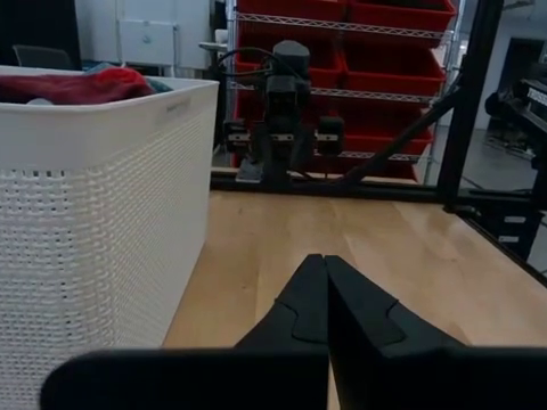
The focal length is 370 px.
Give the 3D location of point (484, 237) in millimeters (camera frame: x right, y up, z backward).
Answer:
(356, -55, -598)

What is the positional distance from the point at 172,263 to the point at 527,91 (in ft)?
2.559

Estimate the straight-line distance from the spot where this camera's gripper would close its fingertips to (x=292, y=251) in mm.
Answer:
399

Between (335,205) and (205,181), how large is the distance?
31.9 cm

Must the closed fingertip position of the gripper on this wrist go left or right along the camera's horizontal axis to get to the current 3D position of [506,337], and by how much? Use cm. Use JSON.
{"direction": "right", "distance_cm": 21.7}

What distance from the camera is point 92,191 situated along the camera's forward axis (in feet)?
0.535

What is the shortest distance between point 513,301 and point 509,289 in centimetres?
2.9

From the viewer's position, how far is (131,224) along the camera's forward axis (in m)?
0.209

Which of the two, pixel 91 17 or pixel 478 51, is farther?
pixel 91 17

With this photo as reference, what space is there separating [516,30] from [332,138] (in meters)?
4.667

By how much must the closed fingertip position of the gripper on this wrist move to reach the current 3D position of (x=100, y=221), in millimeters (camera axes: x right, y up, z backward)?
(-95, 13, -64)

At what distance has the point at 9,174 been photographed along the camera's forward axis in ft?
0.487

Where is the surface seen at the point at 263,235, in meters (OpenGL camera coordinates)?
(-0.013, -0.045, -0.548)

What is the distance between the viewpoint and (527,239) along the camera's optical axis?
2.582ft

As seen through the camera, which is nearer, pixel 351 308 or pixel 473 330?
pixel 351 308

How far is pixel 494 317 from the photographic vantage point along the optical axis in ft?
1.260

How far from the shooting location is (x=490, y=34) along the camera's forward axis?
622 mm

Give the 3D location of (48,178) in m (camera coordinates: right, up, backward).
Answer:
(-0.089, 0.011, -0.151)

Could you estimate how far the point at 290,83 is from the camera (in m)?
0.547

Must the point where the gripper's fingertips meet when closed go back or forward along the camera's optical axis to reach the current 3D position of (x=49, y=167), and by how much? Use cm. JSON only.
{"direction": "forward", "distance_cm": 4.1}

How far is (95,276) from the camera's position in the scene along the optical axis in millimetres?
177

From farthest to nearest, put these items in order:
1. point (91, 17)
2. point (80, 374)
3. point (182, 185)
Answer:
point (91, 17) > point (182, 185) > point (80, 374)

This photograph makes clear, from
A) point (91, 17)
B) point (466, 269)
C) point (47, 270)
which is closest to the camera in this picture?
point (47, 270)

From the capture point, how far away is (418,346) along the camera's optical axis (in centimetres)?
5.6

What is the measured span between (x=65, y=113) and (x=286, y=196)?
1.954ft

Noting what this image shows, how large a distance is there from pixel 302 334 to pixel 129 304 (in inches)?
7.34

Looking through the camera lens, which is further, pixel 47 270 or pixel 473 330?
pixel 473 330
